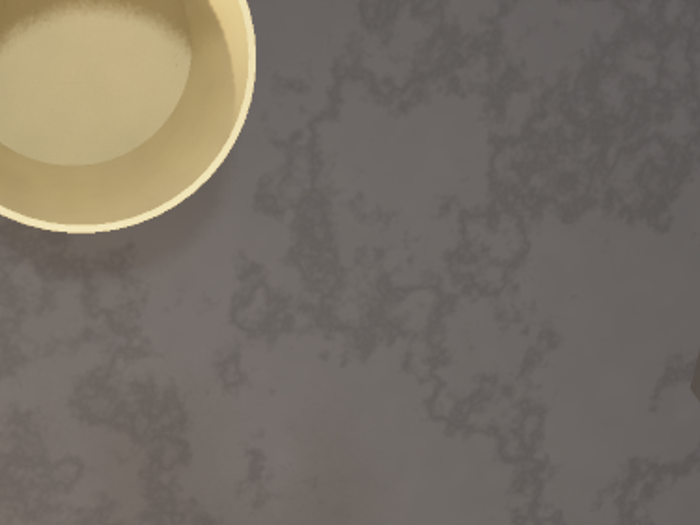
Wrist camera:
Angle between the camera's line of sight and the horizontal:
66°
